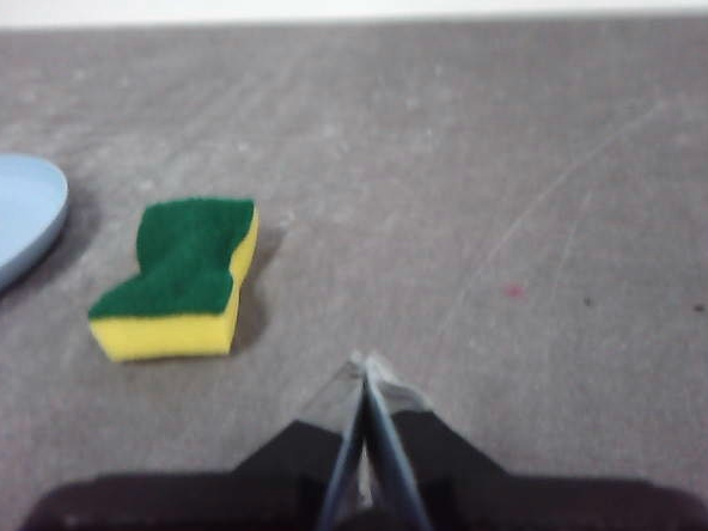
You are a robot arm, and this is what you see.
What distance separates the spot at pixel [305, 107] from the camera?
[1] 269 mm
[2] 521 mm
2
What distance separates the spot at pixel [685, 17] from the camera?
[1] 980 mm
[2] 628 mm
2
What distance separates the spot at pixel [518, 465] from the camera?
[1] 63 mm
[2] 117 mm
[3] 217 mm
3
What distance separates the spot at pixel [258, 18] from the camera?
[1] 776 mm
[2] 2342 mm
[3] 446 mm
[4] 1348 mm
1
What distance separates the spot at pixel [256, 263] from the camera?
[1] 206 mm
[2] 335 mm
2
